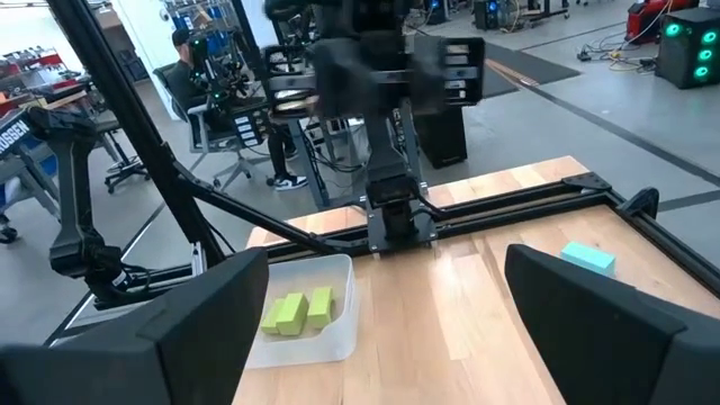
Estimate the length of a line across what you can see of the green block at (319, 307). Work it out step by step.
Real span ≈ 6.2 cm
Opposite edges: (318, 328), (320, 287)
Span in pixels = √((320 − 318)² + (328 − 287)²) = 41 px
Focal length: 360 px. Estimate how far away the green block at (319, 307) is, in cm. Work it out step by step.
Depth = focal length × real span / span in pixels = 360 × 6.2 / 41 = 54.4 cm
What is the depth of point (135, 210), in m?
3.204
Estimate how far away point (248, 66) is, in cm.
233.8
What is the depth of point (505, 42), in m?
5.157
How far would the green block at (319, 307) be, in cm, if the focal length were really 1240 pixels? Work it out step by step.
Depth = focal length × real span / span in pixels = 1240 × 6.2 / 41 = 187.5 cm
